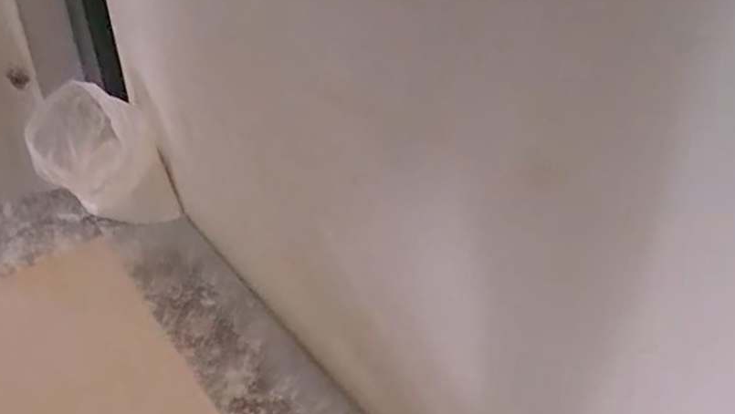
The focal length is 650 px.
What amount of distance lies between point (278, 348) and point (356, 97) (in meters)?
0.316

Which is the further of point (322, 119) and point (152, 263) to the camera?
point (152, 263)

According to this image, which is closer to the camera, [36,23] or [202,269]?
[202,269]

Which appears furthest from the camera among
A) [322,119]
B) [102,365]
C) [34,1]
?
[34,1]

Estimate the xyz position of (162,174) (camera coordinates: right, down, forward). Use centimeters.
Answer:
(-25.1, -4.0, 79.0)

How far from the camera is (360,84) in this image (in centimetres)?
35.6

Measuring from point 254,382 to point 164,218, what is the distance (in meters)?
0.304

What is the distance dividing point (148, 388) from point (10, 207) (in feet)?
1.332

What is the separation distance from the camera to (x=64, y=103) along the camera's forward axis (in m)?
0.752

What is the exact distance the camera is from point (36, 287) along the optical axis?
65.6 centimetres

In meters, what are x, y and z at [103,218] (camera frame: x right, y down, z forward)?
(-0.322, 0.014, 0.791)

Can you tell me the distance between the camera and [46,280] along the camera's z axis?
2.197 ft

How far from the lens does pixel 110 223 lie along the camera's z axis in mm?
791

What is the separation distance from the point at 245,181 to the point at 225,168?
3.9cm

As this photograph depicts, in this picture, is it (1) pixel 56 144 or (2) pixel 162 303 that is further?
(1) pixel 56 144

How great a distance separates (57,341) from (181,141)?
0.245 meters

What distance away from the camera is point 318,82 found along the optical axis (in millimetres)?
397

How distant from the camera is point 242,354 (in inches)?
23.98

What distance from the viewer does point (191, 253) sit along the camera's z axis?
74.7 centimetres

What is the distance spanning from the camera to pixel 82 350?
565mm

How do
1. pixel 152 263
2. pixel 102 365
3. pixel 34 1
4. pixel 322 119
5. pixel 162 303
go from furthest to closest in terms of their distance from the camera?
pixel 34 1, pixel 152 263, pixel 162 303, pixel 102 365, pixel 322 119

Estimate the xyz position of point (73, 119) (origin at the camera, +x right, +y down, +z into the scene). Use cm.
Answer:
(-34.4, -10.3, 75.8)

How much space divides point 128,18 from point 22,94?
853 mm
